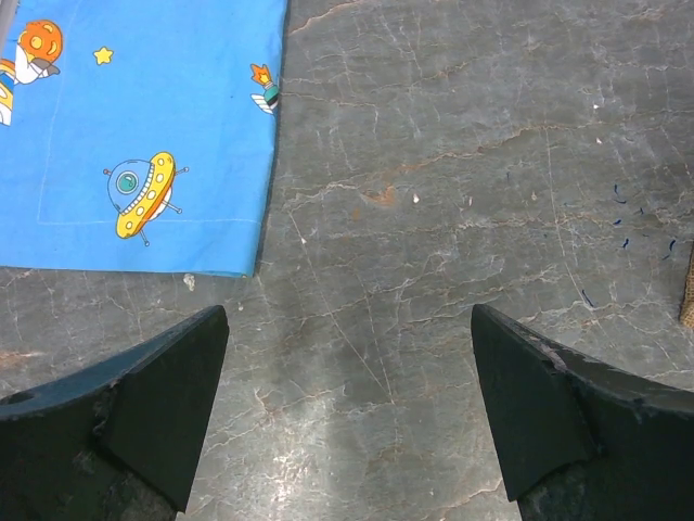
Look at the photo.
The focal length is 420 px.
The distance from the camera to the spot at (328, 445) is 9.0 in.
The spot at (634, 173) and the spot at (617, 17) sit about 4.4 in from each other.
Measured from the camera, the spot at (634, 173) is 10.3 in away.
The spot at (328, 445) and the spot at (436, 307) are 3.8 in apart.
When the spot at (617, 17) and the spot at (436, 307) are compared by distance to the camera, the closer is the spot at (436, 307).
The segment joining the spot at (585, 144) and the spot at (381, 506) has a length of 9.7 in.
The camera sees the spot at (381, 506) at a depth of 8.8 in.
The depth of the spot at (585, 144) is 10.4 in.
